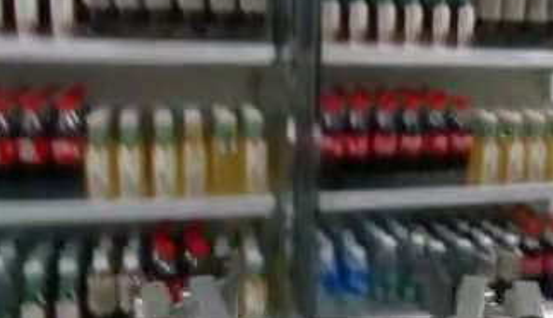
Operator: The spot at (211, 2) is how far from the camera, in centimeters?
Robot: approx. 128.8 cm
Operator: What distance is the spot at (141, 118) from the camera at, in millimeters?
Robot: approx. 1340 mm
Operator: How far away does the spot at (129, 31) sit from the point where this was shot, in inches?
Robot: approx. 50.5 in
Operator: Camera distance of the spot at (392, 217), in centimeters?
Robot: approx. 165.3 cm
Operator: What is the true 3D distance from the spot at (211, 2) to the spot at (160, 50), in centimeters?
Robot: approx. 16.4 cm
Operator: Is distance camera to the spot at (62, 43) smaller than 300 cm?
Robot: yep
